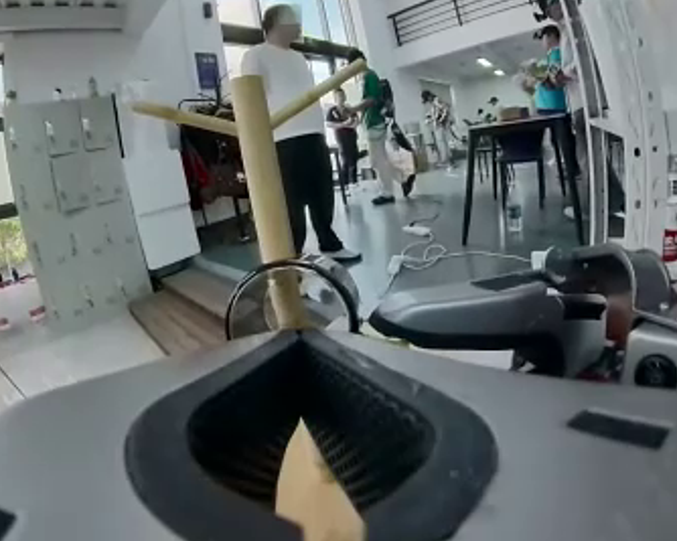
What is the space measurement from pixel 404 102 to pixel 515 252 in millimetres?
5794

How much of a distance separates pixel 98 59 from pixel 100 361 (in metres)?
2.747

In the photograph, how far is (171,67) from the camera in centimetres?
250.4

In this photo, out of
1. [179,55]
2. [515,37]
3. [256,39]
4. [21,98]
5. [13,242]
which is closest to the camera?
[21,98]

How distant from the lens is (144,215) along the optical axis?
227.5 cm

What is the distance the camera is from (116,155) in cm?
200.8

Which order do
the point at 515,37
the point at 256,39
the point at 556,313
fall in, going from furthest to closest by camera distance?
the point at 515,37 → the point at 256,39 → the point at 556,313

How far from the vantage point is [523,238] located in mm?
1878

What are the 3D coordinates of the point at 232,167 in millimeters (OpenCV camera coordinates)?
(-1008, -955, 2665)

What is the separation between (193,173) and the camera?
2682 millimetres

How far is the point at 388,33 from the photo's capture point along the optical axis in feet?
18.126

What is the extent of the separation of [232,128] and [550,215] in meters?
2.593

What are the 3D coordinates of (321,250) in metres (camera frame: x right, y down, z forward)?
(-0.115, -0.135, 2.104)

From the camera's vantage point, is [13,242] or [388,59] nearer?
[13,242]

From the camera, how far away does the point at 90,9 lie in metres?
1.610

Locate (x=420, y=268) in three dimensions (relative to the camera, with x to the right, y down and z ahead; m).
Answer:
(0.471, -0.003, 1.793)

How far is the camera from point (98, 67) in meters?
1.954

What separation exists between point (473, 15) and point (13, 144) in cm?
754.3

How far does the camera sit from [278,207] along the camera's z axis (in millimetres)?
172

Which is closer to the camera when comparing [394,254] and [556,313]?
[556,313]

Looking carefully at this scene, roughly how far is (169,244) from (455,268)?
2.291 meters

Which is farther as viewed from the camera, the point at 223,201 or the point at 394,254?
the point at 223,201

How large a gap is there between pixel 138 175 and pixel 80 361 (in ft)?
5.009
